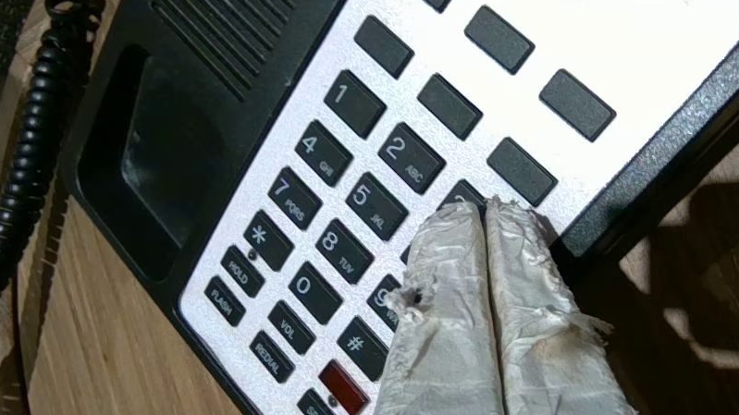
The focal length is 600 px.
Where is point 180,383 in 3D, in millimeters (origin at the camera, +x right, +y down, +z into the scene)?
(-71, 67, 227)

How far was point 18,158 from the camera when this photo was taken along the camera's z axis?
25.7 centimetres

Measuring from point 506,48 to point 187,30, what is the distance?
3.94 inches

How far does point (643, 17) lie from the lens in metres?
0.122

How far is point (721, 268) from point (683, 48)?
0.192 ft

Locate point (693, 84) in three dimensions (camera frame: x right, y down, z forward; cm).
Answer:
(6.5, -2.5, 11.7)

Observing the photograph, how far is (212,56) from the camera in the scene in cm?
18.4

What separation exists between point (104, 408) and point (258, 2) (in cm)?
18.1

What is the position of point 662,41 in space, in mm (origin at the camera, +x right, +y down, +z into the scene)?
(60, -34, 120)

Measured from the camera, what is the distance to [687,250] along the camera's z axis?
0.145 meters

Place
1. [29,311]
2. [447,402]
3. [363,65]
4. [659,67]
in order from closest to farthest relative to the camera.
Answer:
[447,402] < [659,67] < [363,65] < [29,311]

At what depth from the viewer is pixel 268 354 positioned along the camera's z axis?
0.177 metres

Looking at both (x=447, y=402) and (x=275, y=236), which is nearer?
(x=447, y=402)

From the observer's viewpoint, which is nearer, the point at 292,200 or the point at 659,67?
the point at 659,67

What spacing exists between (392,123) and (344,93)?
0.053 feet

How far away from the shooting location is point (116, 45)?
0.675 ft

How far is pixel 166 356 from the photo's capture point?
231 mm

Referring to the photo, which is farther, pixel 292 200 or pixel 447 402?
pixel 292 200

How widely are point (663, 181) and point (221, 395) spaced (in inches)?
6.54

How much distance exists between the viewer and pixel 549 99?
0.436 ft

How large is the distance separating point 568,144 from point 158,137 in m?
0.138

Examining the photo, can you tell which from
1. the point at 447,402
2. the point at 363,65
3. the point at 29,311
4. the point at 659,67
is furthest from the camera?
the point at 29,311

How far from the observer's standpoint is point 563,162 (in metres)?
0.132
